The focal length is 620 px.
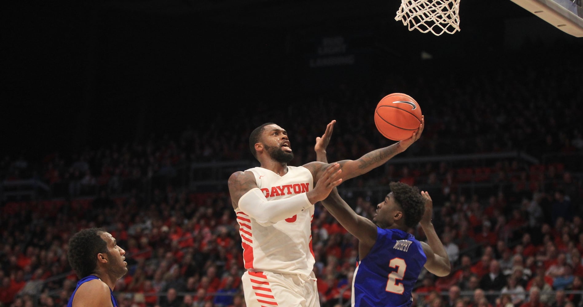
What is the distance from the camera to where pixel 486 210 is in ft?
37.3

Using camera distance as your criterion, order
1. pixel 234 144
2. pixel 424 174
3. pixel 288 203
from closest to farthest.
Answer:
1. pixel 288 203
2. pixel 424 174
3. pixel 234 144

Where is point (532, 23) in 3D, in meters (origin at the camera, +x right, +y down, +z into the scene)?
(8.12, -4.40, 20.75)

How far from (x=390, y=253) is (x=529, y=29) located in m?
18.8

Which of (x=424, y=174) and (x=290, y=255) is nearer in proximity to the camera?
(x=290, y=255)

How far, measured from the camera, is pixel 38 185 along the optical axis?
18.4m

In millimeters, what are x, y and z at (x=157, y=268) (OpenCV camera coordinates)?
(-2691, 2311, 12398)

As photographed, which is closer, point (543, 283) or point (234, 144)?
point (543, 283)

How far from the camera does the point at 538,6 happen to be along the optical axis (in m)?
4.16

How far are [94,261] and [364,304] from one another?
1.79 m

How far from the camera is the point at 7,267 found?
13938 millimetres

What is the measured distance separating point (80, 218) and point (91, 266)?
1340 cm

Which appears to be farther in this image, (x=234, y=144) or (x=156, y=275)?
(x=234, y=144)

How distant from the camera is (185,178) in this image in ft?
55.8

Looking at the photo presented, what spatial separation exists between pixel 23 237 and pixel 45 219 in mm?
922

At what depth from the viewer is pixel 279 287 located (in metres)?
3.87

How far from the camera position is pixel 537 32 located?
2064cm

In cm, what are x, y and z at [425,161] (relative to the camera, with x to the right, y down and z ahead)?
(304, 17, 1401)

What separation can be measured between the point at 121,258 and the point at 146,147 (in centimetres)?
1723

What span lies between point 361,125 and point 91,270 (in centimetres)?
1400

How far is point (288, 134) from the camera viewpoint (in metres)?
19.1

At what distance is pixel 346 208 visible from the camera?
4082 millimetres

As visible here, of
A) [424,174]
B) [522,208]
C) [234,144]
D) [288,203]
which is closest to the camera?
[288,203]
